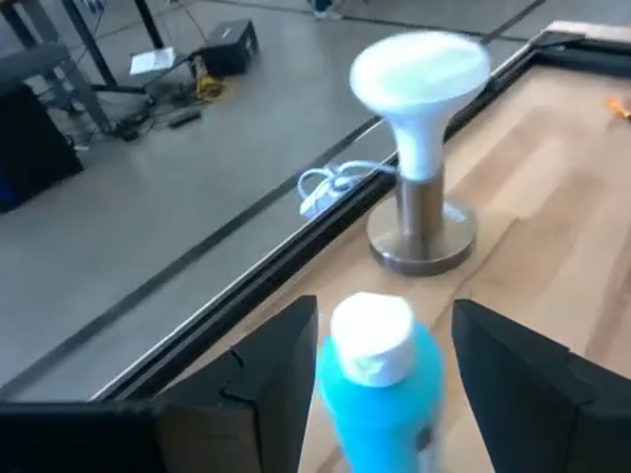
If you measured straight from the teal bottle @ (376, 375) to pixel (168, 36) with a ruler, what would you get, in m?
3.994 meters
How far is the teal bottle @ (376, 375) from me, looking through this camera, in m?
0.099 meters
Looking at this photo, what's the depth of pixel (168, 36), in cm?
353.3 centimeters
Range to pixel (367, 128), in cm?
220.5 centimeters
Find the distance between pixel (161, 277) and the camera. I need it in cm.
169.3 centimeters
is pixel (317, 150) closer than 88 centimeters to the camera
nope
